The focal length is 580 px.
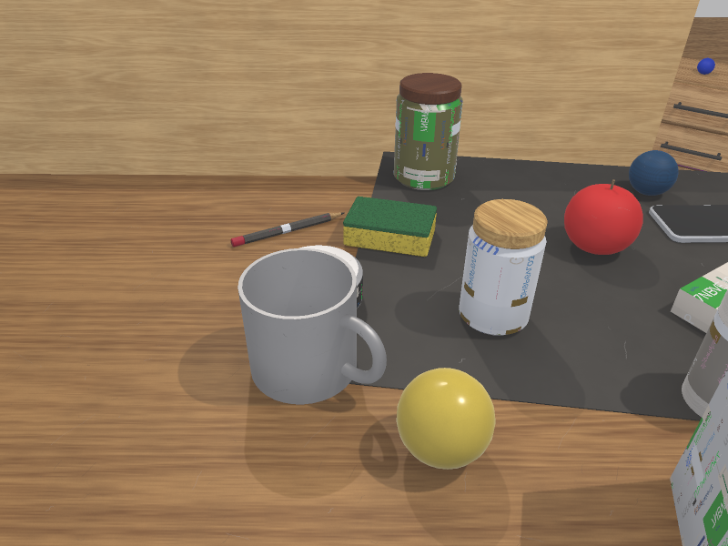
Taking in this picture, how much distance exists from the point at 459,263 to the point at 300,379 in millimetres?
240

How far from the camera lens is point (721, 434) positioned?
329 mm

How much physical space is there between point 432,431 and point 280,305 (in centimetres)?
18.4

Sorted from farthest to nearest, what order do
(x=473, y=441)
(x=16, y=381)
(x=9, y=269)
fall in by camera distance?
1. (x=9, y=269)
2. (x=16, y=381)
3. (x=473, y=441)

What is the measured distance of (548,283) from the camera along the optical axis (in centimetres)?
57.4

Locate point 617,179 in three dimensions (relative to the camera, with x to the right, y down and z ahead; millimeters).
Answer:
(329, -121, 755)

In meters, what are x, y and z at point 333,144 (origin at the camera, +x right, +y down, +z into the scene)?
(-0.056, -0.239, 1.078)

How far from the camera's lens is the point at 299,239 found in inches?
25.11

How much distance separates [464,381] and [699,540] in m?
0.159

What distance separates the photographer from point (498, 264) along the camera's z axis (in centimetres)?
46.2

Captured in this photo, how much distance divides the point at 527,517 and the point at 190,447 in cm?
23.5

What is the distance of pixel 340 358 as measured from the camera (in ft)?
1.436

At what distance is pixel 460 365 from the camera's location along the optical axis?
0.482 m

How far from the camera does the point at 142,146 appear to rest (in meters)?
1.082

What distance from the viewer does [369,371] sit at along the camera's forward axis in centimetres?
42.8

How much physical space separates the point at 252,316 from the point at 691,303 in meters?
0.385

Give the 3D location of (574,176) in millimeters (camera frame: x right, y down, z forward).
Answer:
(276, -127, 763)

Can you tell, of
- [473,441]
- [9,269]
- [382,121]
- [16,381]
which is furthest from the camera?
[382,121]

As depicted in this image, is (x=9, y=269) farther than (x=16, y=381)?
Yes

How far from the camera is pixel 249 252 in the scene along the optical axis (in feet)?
2.025

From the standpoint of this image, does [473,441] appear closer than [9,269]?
Yes

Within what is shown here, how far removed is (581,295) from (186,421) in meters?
0.374
